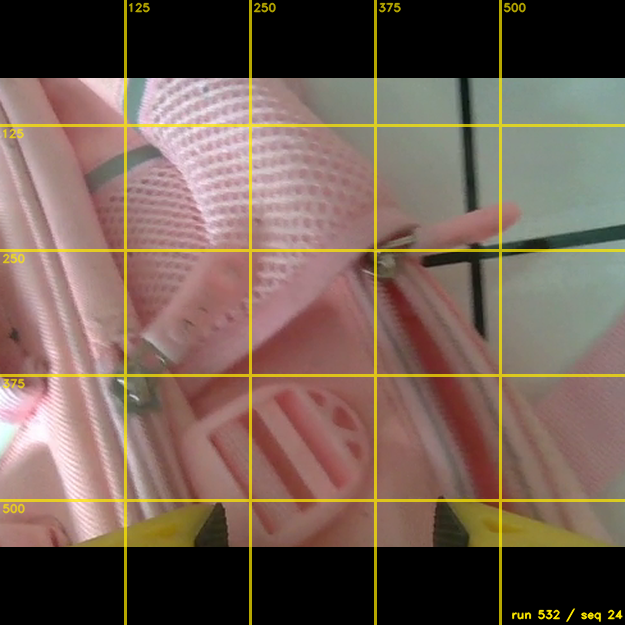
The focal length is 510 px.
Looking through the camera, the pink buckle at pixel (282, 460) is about 4.1 inches away.
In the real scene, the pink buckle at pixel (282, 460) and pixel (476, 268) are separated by 3.4 inches, point to point.
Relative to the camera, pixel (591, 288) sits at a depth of 5.3 inches.
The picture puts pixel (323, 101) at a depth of 7.4 inches.
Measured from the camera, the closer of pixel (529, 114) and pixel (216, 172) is pixel (216, 172).
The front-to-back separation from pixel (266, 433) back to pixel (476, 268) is 1.8 inches.
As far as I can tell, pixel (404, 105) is 6.7 inches from the camera.
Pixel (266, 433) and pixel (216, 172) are 2.4 inches apart.
